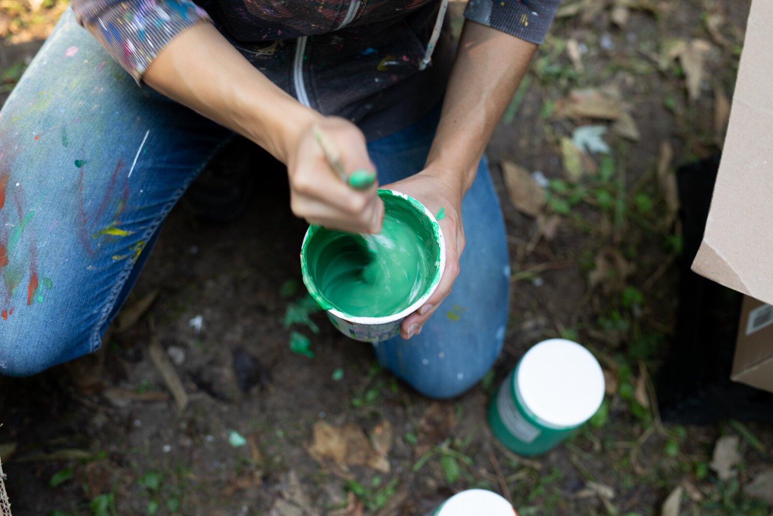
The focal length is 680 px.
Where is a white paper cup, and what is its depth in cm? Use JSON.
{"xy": [378, 322], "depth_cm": 53.6}
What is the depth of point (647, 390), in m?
0.944
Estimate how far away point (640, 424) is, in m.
0.924
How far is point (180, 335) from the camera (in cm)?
90.8
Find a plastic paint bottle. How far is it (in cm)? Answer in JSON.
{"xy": [547, 396], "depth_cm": 76.2}
